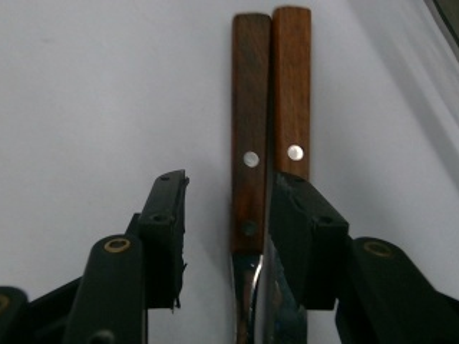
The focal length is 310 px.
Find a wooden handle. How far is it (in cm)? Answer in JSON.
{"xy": [291, 22], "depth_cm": 12.6}
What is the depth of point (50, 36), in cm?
13.1
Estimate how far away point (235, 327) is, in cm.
12.4
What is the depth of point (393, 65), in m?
0.134
